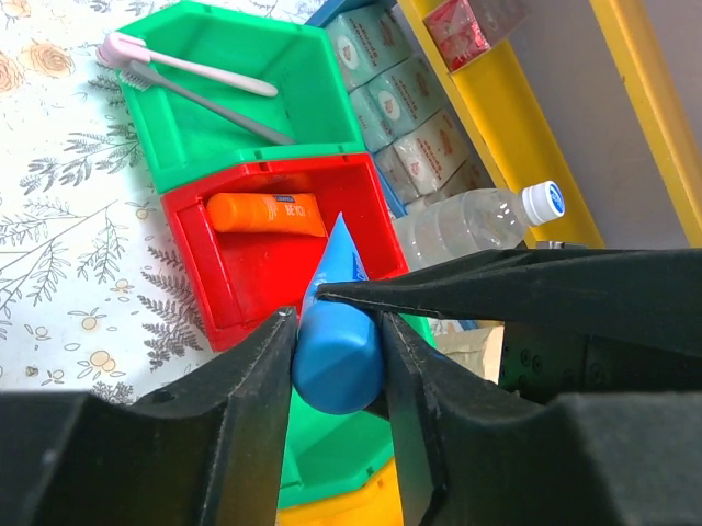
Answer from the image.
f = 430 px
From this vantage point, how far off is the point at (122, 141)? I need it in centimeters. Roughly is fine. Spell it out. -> Thirty-two centimetres
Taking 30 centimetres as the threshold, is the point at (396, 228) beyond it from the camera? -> Yes
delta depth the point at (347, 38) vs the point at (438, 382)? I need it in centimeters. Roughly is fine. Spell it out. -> Thirty-six centimetres
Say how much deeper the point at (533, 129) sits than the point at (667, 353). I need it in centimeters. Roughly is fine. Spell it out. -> Forty-one centimetres
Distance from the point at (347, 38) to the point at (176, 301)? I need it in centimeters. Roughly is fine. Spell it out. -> Thirty-two centimetres
